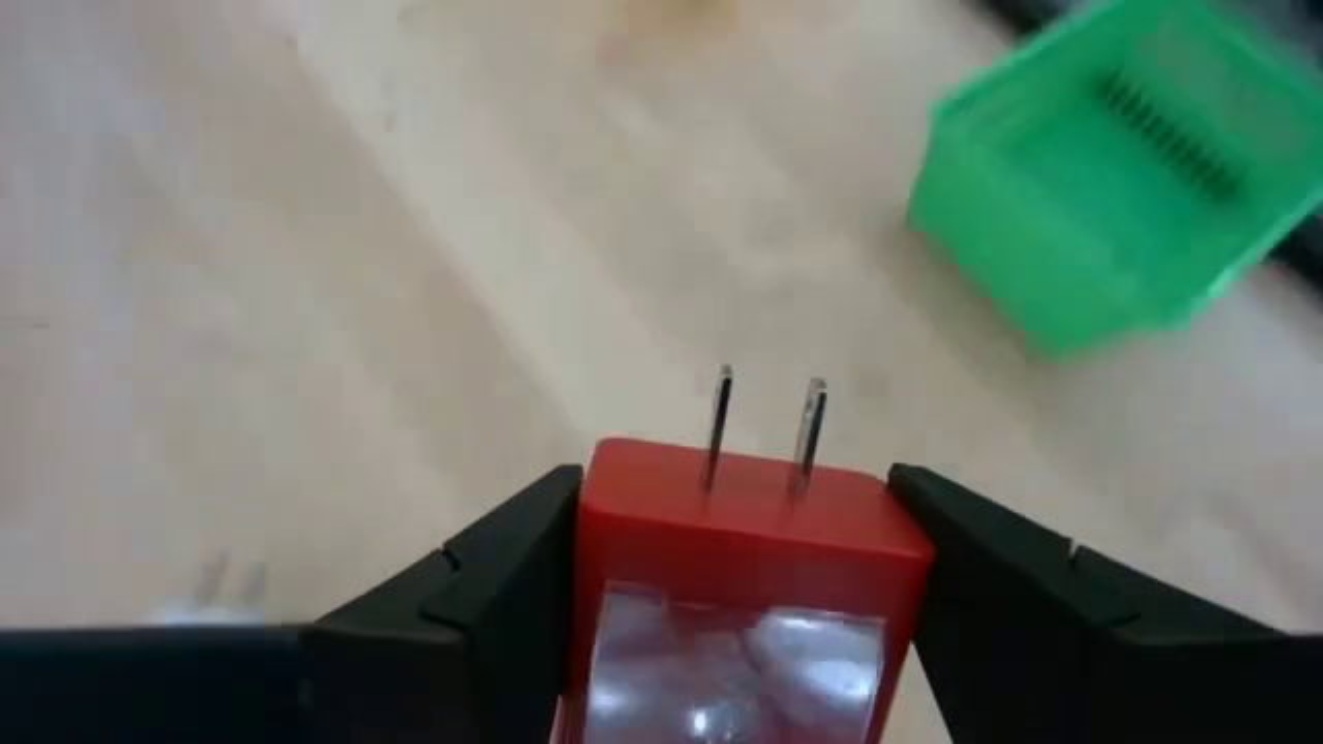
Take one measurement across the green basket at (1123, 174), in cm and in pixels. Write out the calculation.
Actual size ≈ 14.8 cm
Opposite edges: (978, 283), (1269, 39)
Size in the image = √((1269 - 978)² + (283 - 39)²) = 380 px
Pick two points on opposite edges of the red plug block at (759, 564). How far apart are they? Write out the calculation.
Actual size ≈ 4.3 cm
Opposite edges: (575, 550), (925, 577)
Size in the image = √((925 - 575)² + (577 - 550)²) = 351 px
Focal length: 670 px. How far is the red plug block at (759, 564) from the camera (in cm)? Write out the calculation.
Distance from the camera = focal length × actual size / size in the image = 670 × 4.3 / 351 = 8.2 cm
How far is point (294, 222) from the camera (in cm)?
25.1
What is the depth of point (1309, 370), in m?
0.279
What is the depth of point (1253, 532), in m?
0.249
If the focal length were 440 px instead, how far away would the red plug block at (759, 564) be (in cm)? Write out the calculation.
Distance from the camera = focal length × actual size / size in the image = 440 × 4.3 / 351 = 5.4 cm
